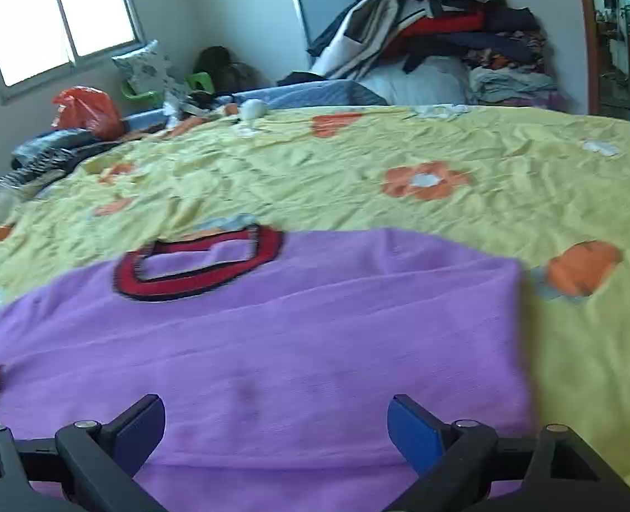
(1) So which is further, the yellow flowered bedsheet seen at (449, 182) or the surface at (593, 56)? Use a full sentence.
Solution: Ranking the yellow flowered bedsheet seen at (449, 182) and the surface at (593, 56) by depth, the farther comes out as the surface at (593, 56).
(2) From the camera, how far is the surface at (140, 279)? Use a full sentence.
Solution: Seen from the camera, the surface at (140, 279) lies at a depth of 1.2 feet.
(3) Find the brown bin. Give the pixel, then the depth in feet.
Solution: I can't find the brown bin in this picture.
(4) Where in the image do you see the orange bag, and how far from the camera (in feet)?
Solution: (88, 109), 4.9 feet
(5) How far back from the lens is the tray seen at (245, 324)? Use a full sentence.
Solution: This photo doesn't show any tray.
